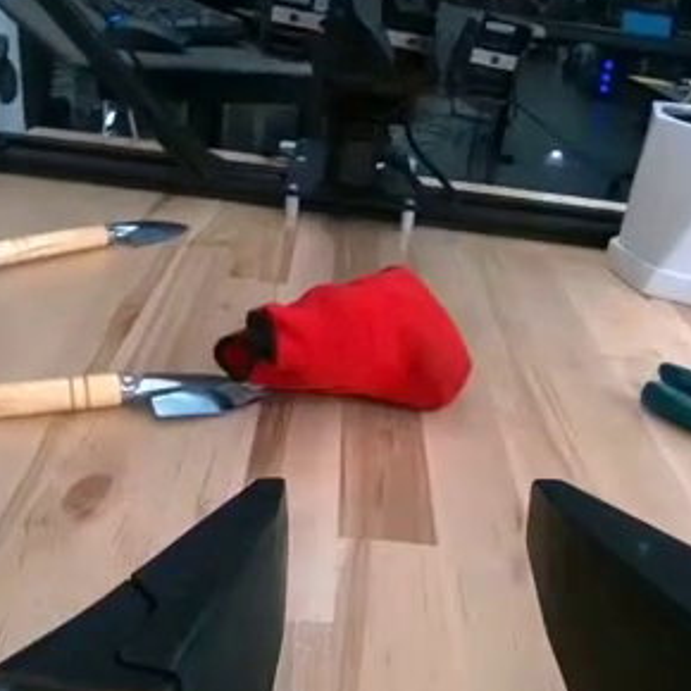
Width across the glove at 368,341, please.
Around 6.0 cm across.

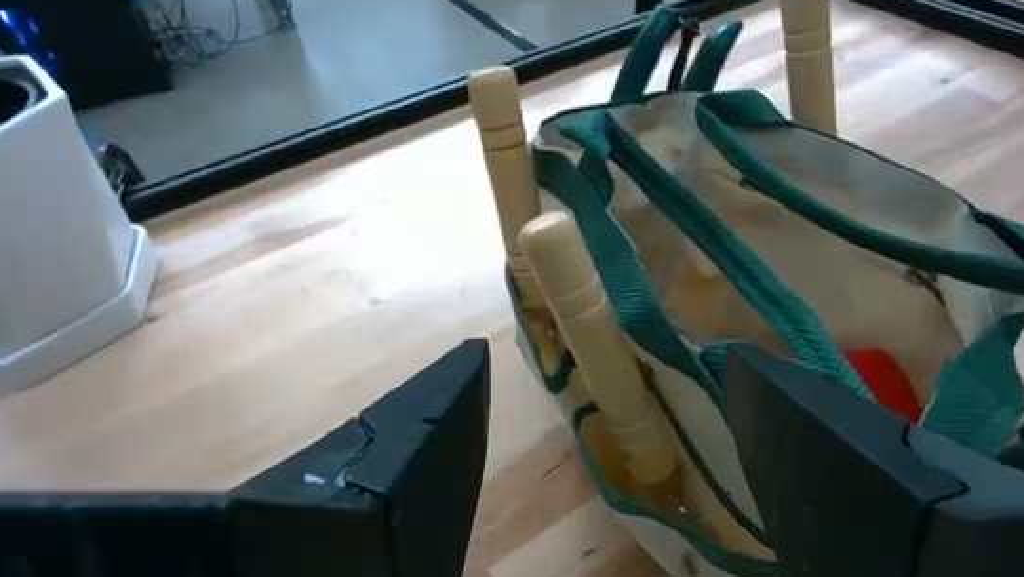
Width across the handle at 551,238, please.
Around 1.7 cm across.

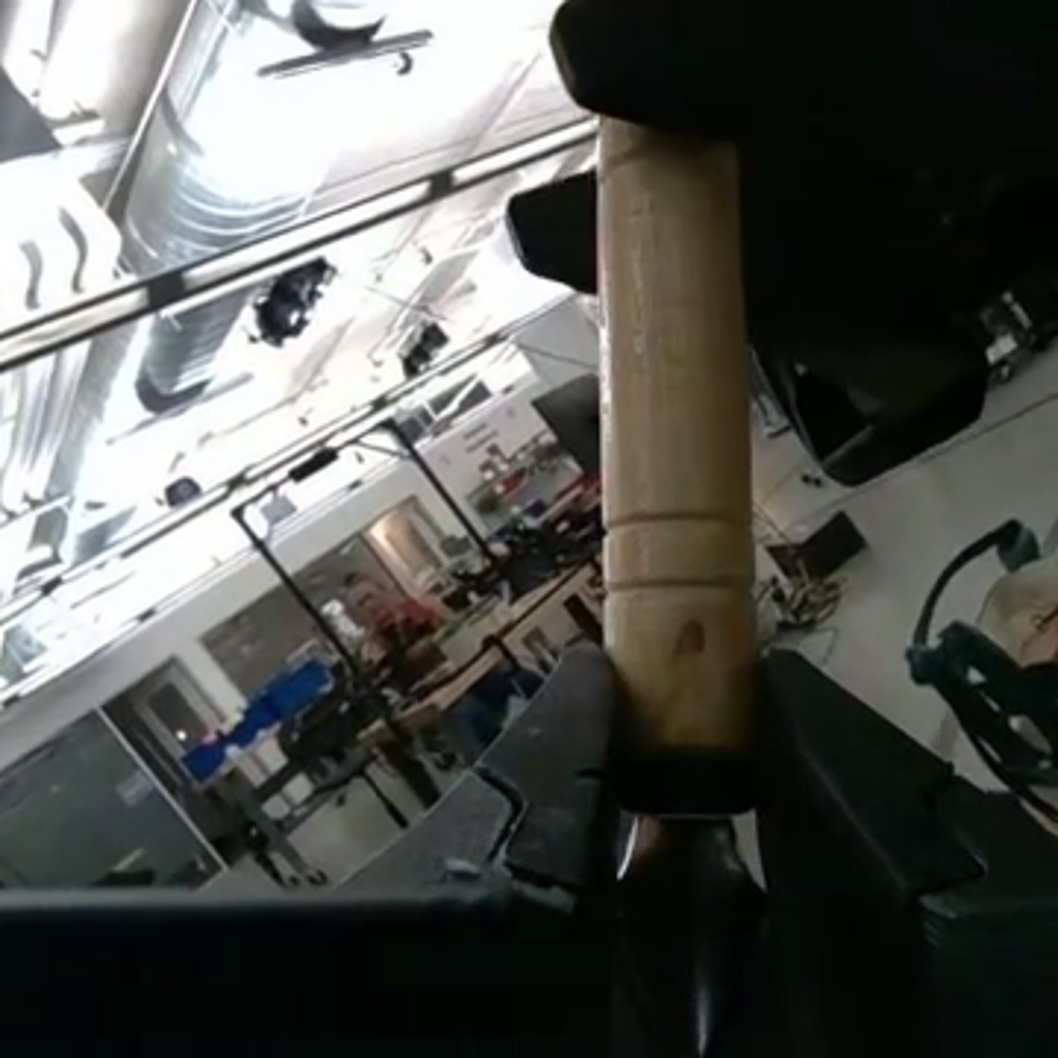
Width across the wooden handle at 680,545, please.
Around 1.5 cm across.

